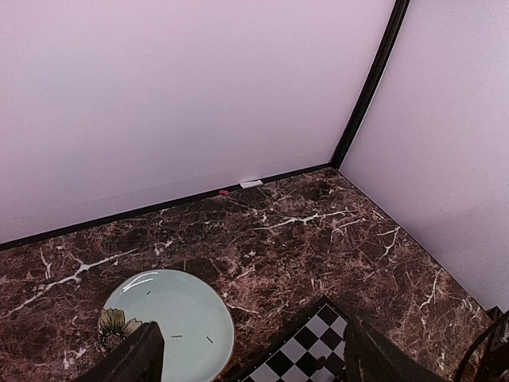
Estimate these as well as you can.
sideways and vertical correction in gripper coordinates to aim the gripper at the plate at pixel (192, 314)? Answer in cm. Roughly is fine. It's 9 cm left and 24 cm down.
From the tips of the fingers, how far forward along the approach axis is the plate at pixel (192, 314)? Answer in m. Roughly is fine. Close to 0.21 m.
